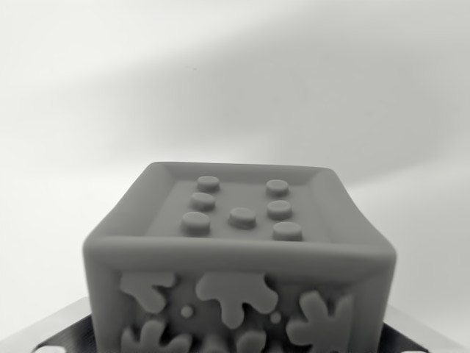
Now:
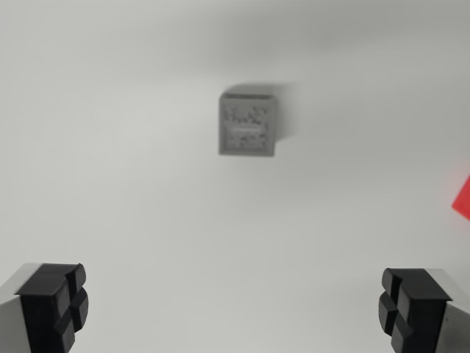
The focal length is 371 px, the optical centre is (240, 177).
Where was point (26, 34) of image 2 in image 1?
out of view
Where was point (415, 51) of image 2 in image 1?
out of view
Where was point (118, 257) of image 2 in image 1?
out of view
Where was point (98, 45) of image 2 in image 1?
out of view
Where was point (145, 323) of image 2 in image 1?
out of view
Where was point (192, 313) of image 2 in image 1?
out of view
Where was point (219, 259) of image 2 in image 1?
out of view
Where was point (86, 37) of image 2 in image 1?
out of view
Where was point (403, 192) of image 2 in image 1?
out of view
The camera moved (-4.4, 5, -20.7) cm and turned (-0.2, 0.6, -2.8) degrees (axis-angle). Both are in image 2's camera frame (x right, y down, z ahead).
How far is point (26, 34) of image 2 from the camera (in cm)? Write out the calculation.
In image 1: out of view, so can't triangulate
Estimated depth ≈ 38.3 cm
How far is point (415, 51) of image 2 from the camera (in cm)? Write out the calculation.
In image 1: out of view, so can't triangulate
Estimated depth ≈ 37.9 cm
